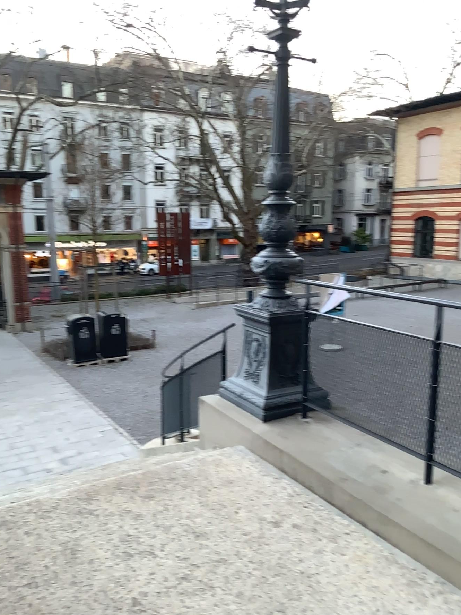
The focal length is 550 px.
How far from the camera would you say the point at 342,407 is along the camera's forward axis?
11.9ft

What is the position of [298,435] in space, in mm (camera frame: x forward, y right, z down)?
(3665, 450, 850)

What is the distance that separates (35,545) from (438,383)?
221cm

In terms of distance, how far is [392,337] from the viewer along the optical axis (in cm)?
319

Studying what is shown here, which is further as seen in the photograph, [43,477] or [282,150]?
[282,150]

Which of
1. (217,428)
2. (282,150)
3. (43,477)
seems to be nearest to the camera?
(43,477)

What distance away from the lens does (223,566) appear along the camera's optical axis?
8.39 feet

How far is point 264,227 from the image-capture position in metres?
4.03

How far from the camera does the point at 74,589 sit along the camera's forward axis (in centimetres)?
240

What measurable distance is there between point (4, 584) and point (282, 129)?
3145 millimetres

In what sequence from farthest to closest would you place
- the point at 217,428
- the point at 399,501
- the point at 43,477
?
1. the point at 217,428
2. the point at 43,477
3. the point at 399,501

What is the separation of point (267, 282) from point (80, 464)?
1808mm

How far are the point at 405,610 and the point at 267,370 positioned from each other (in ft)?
6.49

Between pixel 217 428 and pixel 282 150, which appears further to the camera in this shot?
pixel 217 428

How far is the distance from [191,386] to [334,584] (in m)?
2.30

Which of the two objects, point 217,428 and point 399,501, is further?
point 217,428

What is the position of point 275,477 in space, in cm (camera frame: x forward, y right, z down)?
(342, 28, 105)

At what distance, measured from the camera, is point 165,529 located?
286 centimetres

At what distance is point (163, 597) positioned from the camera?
2.35 metres

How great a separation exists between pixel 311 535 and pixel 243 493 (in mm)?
557

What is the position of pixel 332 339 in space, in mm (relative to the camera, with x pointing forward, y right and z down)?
(3657, 671, 213)

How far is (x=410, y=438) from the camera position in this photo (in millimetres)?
3157

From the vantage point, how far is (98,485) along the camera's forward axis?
10.8ft
